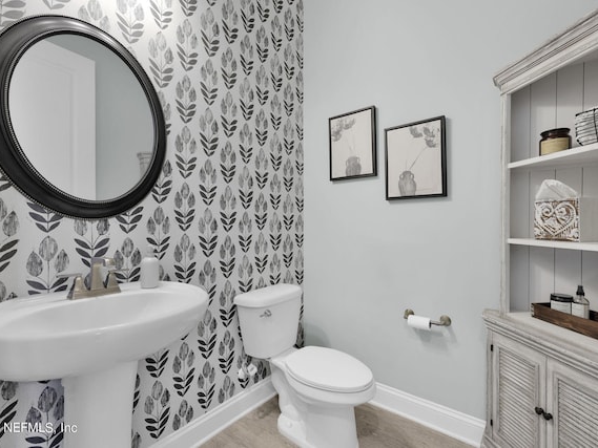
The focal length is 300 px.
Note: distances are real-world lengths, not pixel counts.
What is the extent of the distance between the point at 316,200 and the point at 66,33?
1561mm

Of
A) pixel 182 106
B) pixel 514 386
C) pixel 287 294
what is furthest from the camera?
pixel 287 294

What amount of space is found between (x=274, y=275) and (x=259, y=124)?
0.99 m

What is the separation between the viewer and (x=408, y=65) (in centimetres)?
175

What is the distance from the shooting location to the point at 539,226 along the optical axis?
126 cm

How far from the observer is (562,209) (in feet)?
3.85

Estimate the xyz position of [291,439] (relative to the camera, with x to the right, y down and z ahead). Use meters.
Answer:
(-0.04, 1.12, 1.57)

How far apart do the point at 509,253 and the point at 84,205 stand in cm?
180

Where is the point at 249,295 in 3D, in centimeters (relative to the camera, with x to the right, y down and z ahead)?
(-28, 41, 174)

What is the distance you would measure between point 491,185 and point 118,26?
1849mm

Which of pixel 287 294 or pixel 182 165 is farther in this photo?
pixel 287 294

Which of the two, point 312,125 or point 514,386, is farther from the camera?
point 312,125

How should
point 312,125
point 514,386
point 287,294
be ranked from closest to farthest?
point 514,386
point 287,294
point 312,125

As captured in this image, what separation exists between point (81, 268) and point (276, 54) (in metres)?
1.74

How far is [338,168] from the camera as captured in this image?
6.75 ft

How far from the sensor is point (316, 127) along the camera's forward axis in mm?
2194

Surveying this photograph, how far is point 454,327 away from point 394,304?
0.33 m

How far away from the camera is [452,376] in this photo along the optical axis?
162 cm

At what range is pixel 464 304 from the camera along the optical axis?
5.20 ft

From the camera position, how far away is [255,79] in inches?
75.0

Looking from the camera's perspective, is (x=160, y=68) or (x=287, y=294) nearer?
(x=160, y=68)

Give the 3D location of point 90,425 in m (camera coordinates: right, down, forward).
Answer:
(-0.69, 0.67, 1.00)

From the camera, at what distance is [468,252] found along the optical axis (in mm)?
1572
